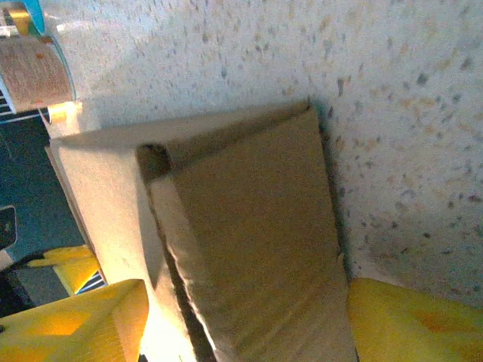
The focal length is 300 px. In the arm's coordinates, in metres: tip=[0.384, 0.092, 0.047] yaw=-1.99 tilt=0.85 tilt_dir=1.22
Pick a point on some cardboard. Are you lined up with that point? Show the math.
Cardboard: pixel (208, 207)
Spot straight below the gripper: (247, 293)
Offset right in the picture ≈ -0.002 m
Offset up in the picture ≈ 0.035 m
Picture right, in the arm's axes = (cos(yaw), sin(yaw)) = (cos(-1.99), sin(-1.99)) = (-0.407, -0.913)
Picture up, in the arm's axes = (-sin(yaw), cos(yaw)) = (0.913, -0.407)
Move = offset right * picture right + offset up * picture up = -0.002 * (-0.407, -0.913) + 0.035 * (0.913, -0.407) = (0.033, -0.012) m
Goal = tip + move = (0.384, 0.092) + (0.033, -0.012) = (0.417, 0.080) m
Length of the move = sqrt(0.033^2 + (-0.012)^2) = 0.035 m
Lined up (within 0.02 m)? 0.035 >= 0.02, so no
